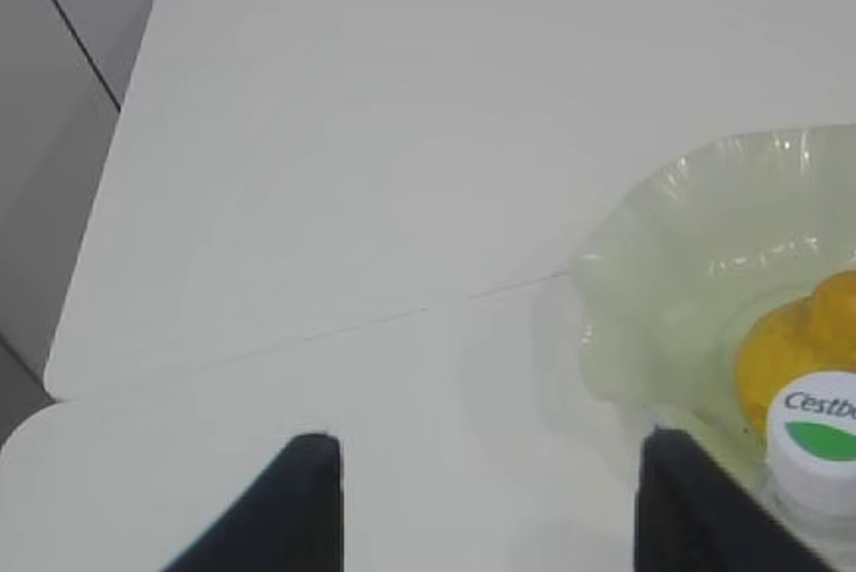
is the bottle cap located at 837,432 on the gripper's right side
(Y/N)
Y.
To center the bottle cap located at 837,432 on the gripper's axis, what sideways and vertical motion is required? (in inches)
Shift 3.2 inches right and 1.9 inches down.
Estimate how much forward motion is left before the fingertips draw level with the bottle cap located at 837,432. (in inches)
3.8 inches along the approach axis.
